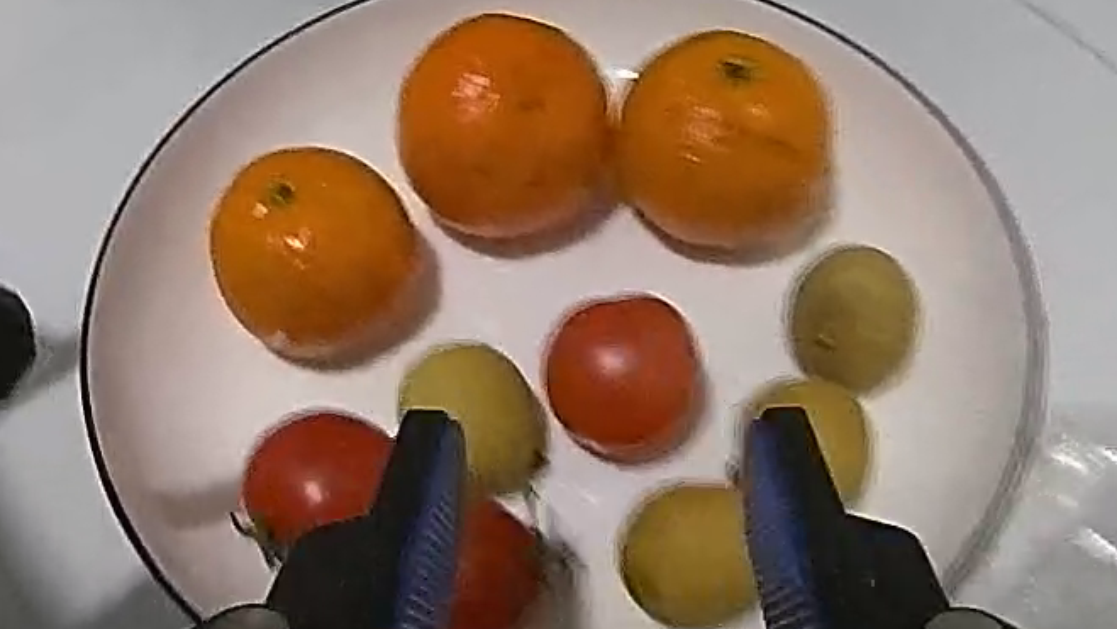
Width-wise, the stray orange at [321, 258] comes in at four centimetres.
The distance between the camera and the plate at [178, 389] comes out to eighteen centimetres.
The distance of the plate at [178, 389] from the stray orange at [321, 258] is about four centimetres.
